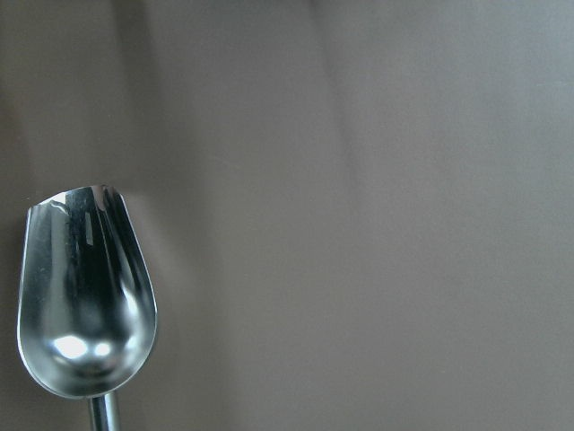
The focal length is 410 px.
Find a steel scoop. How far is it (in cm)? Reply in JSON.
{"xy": [86, 307], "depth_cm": 29.6}
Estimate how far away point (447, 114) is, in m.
0.324
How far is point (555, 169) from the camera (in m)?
0.328
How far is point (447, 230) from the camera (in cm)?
32.8
